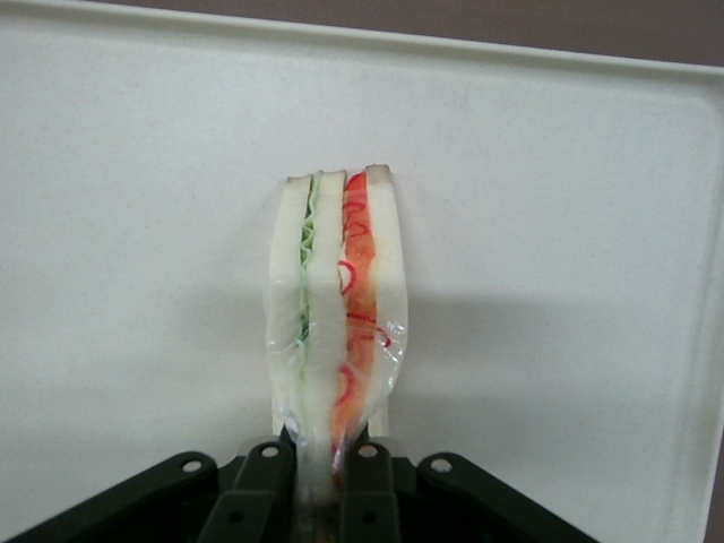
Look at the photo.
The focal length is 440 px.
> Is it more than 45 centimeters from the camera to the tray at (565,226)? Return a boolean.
false
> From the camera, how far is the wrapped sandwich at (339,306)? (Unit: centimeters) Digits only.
14.2
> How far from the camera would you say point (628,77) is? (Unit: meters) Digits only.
0.204
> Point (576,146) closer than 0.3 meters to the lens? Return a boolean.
true
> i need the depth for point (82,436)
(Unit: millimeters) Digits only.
208
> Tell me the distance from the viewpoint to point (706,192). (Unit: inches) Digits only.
8.5
